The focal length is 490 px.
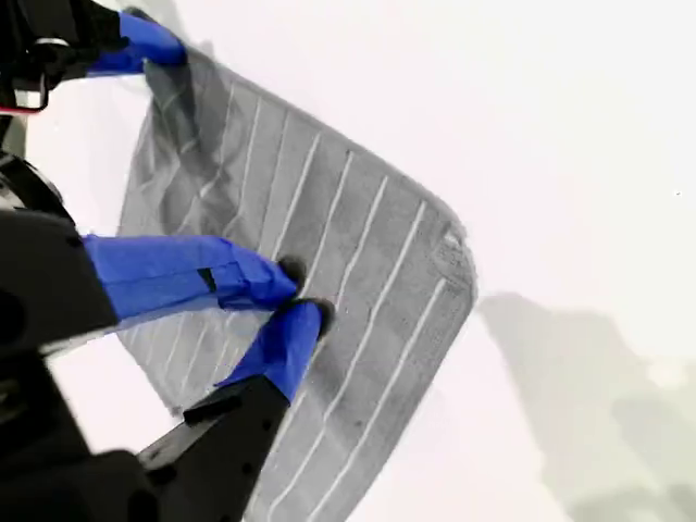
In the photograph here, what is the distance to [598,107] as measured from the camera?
18.1cm

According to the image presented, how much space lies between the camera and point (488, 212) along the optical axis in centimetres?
21.3

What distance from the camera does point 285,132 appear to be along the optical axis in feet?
0.917

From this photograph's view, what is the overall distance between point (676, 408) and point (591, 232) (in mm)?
71

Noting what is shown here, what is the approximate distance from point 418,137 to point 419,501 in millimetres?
186

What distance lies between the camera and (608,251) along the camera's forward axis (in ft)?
0.613

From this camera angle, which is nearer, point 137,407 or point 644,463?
point 644,463

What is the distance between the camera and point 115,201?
427mm

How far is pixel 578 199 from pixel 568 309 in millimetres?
44

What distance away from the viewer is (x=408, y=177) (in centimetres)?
23.5

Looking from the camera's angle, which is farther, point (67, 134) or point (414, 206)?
point (67, 134)

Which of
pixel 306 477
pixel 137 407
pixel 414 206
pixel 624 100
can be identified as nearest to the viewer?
pixel 624 100

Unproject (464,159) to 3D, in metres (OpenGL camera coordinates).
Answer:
(0.050, 0.044, -0.216)

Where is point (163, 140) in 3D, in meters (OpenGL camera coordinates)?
(-0.137, 0.087, -0.359)

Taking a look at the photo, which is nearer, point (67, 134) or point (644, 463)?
point (644, 463)

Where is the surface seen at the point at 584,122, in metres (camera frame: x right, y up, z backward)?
(0.087, 0.052, -0.185)

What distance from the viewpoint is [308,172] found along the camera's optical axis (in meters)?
0.272

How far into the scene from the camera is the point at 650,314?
0.181 metres

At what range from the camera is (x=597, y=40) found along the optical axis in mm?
178

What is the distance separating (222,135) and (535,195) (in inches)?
7.94

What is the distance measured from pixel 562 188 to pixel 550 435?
4.11 inches

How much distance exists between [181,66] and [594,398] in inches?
12.32

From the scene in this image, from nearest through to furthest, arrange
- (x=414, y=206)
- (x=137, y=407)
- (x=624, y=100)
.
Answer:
(x=624, y=100)
(x=414, y=206)
(x=137, y=407)
